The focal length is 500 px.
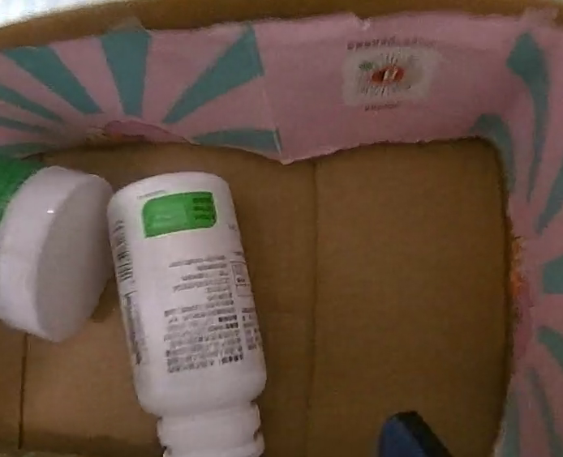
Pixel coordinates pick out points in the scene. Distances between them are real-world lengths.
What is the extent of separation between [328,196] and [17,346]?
16.2cm

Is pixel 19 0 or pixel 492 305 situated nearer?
pixel 492 305

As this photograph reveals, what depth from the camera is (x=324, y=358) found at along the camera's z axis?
196 mm

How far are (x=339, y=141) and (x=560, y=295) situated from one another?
102 mm

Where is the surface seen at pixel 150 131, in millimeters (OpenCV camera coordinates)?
(-53, -41, 201)

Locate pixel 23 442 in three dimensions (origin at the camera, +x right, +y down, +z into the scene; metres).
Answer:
(-0.122, 0.105, 0.202)

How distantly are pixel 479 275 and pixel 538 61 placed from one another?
91mm

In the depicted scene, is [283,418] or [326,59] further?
[283,418]

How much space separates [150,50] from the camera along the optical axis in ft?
0.465

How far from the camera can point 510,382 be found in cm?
17.4

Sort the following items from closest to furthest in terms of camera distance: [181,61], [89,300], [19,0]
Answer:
[181,61] → [89,300] → [19,0]

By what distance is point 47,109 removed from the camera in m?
0.180

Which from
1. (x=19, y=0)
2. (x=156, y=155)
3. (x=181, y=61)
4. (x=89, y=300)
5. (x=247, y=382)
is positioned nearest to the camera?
(x=181, y=61)

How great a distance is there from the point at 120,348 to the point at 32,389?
0.174 ft

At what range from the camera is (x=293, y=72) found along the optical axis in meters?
0.148

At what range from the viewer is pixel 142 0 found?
0.126 meters

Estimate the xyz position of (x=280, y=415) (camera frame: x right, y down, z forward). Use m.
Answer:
(0.002, 0.075, 0.193)

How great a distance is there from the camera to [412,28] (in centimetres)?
12.9

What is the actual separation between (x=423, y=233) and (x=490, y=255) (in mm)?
31

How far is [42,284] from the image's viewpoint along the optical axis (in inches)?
6.22

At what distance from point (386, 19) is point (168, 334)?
0.121 metres

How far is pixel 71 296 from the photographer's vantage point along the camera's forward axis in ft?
0.583

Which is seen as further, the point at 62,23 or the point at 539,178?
the point at 539,178
